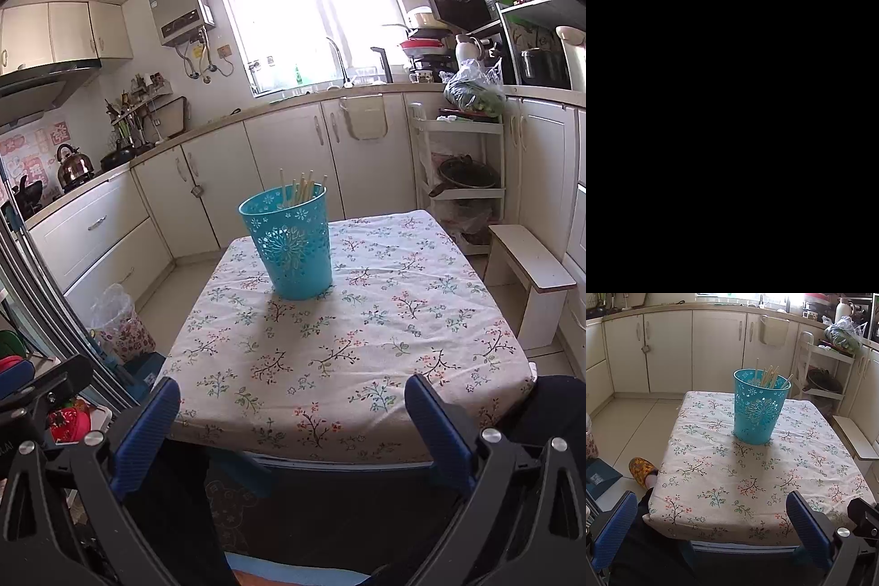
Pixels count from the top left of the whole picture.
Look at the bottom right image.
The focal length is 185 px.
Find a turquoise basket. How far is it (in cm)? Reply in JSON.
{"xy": [758, 407], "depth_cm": 38.4}
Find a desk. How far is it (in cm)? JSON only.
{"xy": [742, 486], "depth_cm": 35.3}
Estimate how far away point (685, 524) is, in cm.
28.4
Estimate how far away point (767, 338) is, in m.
1.009
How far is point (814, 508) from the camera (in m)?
0.303
